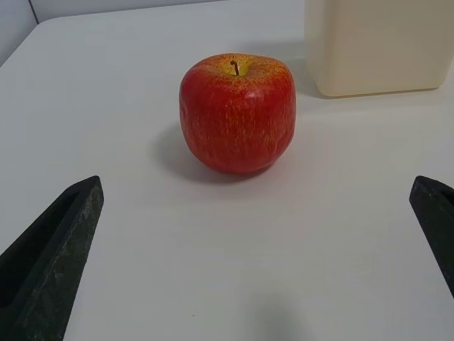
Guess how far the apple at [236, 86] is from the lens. I'd estimate 228 mm.
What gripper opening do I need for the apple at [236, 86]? Looks like 71 mm.
